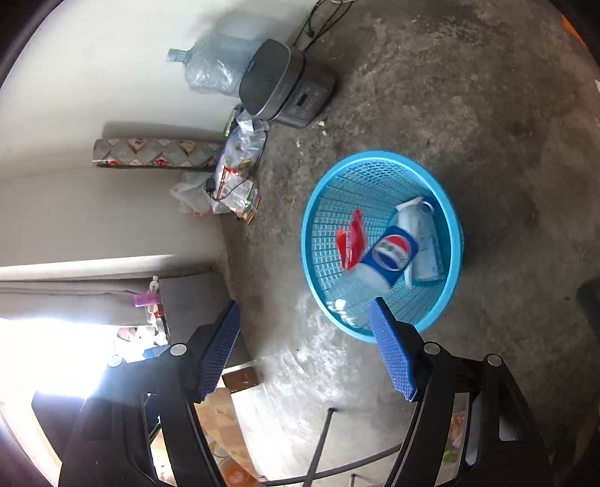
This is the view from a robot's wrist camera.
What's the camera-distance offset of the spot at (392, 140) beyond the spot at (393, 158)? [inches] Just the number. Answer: 8.1
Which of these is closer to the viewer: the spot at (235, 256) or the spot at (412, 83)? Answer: spot at (412, 83)
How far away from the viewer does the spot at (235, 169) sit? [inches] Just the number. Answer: 37.8
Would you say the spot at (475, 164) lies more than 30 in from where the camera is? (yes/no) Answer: No.
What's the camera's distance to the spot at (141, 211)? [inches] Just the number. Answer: 41.8
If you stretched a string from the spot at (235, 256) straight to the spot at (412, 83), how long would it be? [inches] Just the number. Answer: 43.5
